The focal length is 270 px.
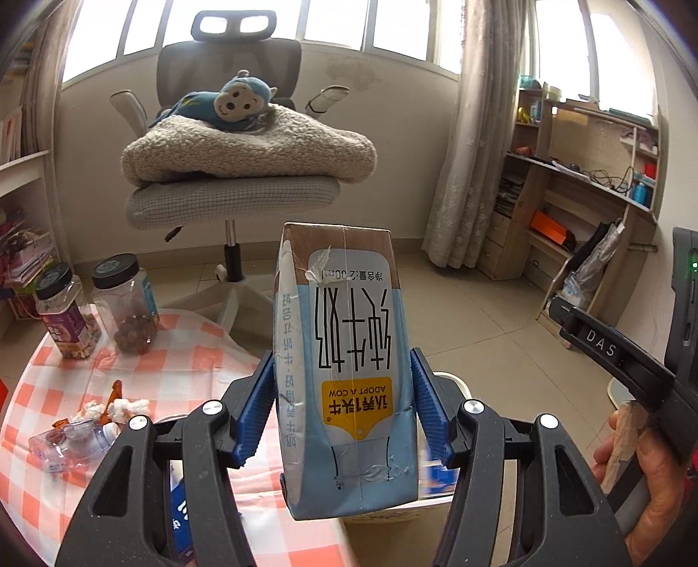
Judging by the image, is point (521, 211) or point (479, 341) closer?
point (479, 341)

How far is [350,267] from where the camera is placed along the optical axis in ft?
0.35

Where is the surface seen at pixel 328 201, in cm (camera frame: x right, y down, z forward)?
(-3.3, -18.4, 54.7)

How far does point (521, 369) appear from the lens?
78.3 centimetres

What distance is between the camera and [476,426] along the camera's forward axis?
0.214 ft

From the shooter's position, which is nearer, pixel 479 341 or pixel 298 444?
pixel 298 444

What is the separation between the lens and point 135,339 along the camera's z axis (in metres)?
0.37

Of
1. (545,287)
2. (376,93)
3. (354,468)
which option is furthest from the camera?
(545,287)

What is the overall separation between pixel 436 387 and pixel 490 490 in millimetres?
46

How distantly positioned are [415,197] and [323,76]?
799 millimetres

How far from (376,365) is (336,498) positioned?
0.05 meters

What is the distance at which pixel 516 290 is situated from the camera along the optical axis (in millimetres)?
1299

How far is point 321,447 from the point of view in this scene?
0.264 ft

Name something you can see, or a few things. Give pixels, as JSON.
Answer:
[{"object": "blue packet", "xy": [181, 515]}, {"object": "orange checked cloth", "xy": [57, 393]}, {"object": "crushed plastic bottle", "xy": [74, 441]}]

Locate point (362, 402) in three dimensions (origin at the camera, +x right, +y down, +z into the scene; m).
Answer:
(0.007, 0.040, 0.089)

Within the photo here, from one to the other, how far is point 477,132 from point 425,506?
1.30 m

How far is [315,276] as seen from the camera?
3.97 inches

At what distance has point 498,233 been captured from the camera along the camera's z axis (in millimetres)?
1256
